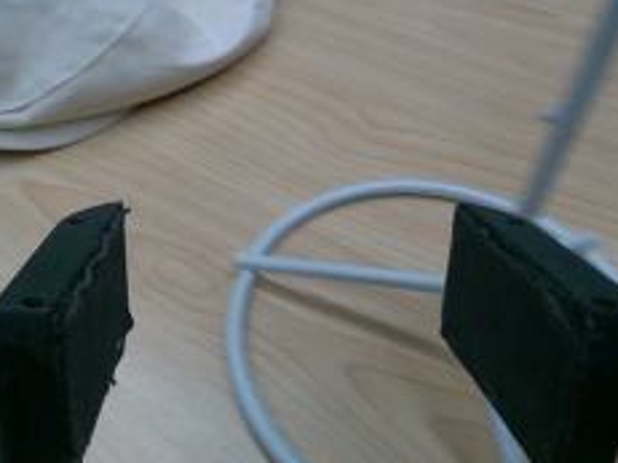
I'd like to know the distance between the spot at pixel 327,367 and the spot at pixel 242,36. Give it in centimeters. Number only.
18.8
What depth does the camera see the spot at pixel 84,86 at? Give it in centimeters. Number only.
24.3
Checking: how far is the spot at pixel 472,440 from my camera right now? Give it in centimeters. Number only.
17.1
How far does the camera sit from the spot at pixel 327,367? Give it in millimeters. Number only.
183
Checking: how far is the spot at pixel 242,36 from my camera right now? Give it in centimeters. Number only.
29.7
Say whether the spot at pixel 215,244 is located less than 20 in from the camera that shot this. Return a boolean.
true
